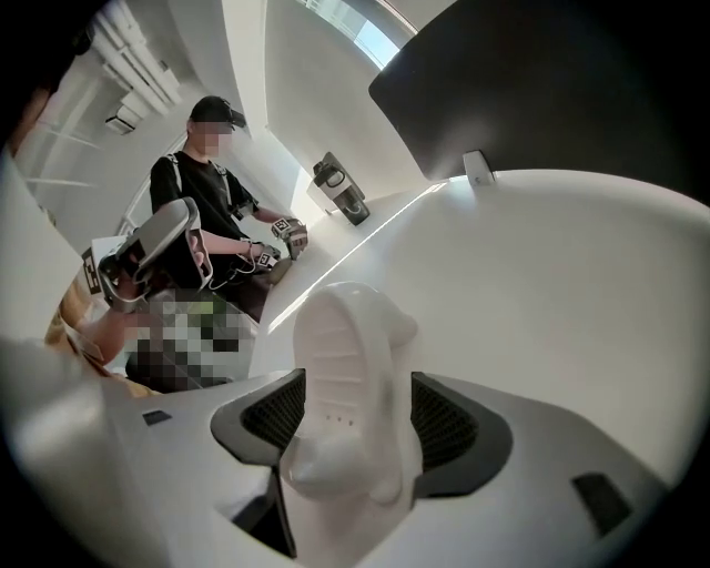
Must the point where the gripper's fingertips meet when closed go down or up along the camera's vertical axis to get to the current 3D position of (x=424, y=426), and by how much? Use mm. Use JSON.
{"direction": "down", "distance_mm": 28}

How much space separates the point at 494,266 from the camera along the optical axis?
0.136m

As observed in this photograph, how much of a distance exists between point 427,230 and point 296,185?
1.550 metres

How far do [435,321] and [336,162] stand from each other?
682 millimetres

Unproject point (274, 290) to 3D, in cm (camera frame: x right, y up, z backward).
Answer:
(-35.4, -1.2, -70.3)

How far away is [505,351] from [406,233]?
0.241m

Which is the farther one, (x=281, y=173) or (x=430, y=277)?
(x=281, y=173)

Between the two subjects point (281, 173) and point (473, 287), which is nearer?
point (473, 287)

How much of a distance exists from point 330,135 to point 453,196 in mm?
828

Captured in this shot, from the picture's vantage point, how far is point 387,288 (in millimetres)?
225

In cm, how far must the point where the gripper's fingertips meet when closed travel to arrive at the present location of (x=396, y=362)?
6.4

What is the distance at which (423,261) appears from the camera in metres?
0.212

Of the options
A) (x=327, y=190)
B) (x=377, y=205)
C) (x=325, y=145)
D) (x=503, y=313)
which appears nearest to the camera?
(x=503, y=313)

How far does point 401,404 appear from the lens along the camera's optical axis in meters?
0.117

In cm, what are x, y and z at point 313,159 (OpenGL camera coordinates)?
(-30.0, 94.7, -103.9)

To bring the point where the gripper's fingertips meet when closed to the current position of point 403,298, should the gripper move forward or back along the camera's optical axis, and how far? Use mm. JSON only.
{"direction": "forward", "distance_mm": 88}

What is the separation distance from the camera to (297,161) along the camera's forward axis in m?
1.268

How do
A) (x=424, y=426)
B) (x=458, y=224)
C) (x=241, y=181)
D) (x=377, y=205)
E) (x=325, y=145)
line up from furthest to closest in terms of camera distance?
1. (x=241, y=181)
2. (x=325, y=145)
3. (x=377, y=205)
4. (x=458, y=224)
5. (x=424, y=426)

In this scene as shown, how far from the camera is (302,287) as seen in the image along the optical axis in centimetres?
45.7

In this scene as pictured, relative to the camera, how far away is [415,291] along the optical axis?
0.189 m

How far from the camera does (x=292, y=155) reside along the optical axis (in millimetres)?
1242

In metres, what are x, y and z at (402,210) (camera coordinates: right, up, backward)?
(0.114, 0.183, -0.367)

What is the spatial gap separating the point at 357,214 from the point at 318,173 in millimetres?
165

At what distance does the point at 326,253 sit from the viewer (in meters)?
0.520

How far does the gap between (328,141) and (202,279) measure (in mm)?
986

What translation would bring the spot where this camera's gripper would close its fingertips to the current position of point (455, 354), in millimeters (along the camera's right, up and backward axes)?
(87, 0, -10)
